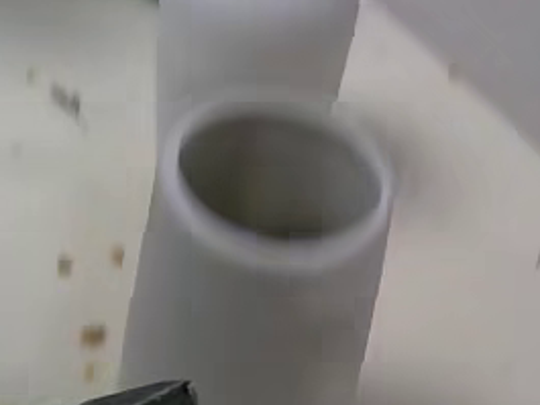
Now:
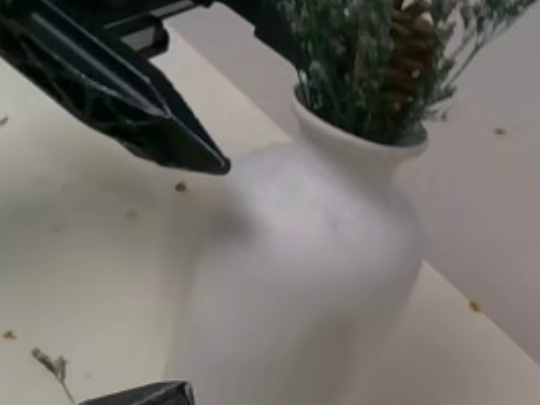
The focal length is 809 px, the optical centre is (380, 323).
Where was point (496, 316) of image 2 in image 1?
[474, 80]
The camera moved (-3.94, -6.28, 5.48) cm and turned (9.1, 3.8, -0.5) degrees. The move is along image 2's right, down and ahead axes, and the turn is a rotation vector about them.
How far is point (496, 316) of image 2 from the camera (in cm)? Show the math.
Same point in image 1: (474, 80)
Lens distortion: small
Corrected for the turn = (474, 80) rotated by (-9.1, -3.8, 0.5) degrees = (419, 216)
Disparity in y = 216 - 316 = -100 px
Pixels from centre = 216 - 323 = -107 px
Depth = (focal length * move down - pixels from centre * move ahead) / disparity = (809 * (-6.28) - (-107) * 5.48) / (-100) = (-5080.52 - (-586.36)) / (-100) = -4494.16 / (-100) = 44.9 cm
